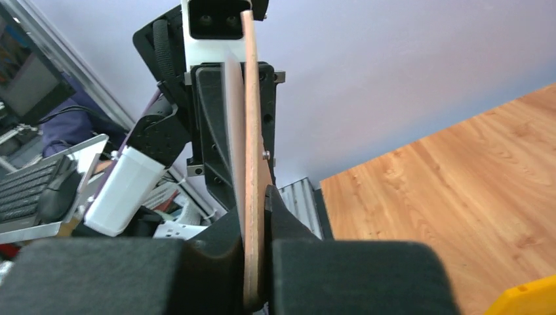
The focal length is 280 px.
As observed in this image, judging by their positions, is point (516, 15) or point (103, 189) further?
point (516, 15)

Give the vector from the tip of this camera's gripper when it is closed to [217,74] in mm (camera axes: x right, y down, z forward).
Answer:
(-35, -77, 50)

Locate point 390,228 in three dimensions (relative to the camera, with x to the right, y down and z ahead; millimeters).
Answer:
(223, 141, 545)

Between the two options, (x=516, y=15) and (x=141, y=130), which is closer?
(x=141, y=130)

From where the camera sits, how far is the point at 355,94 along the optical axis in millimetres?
658

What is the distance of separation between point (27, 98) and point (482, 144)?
93.3 centimetres

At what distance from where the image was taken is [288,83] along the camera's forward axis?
2.095ft

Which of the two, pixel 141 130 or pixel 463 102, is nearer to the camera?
pixel 141 130

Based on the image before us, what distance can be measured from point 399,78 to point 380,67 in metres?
0.055

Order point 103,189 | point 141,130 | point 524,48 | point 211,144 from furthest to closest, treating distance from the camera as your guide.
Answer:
point 524,48 → point 103,189 → point 141,130 → point 211,144

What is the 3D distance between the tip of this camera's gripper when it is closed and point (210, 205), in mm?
690

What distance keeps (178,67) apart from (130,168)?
154 millimetres

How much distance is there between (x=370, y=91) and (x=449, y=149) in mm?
216

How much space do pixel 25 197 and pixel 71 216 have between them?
185 mm

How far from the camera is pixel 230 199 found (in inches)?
8.79

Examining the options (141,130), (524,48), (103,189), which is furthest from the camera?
(524,48)

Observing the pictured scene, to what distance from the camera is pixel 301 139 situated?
0.719 m

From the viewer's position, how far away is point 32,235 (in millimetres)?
470

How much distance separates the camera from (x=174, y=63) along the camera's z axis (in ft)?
0.870

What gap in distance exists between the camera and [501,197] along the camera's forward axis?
19.17 inches

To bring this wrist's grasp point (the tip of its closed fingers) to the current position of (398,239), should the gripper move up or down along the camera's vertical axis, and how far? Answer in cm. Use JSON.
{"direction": "down", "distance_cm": 13.5}

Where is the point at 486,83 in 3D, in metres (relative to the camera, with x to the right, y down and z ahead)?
(0.495, -0.171, 0.655)

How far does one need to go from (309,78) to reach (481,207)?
416 millimetres

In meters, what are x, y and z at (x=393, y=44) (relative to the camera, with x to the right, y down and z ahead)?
(0.252, -0.238, 0.601)

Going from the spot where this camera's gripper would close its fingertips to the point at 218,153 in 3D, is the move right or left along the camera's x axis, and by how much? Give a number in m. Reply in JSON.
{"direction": "left", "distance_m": 0.039}

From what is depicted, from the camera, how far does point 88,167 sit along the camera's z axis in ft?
1.645

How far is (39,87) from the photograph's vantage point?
0.498 metres
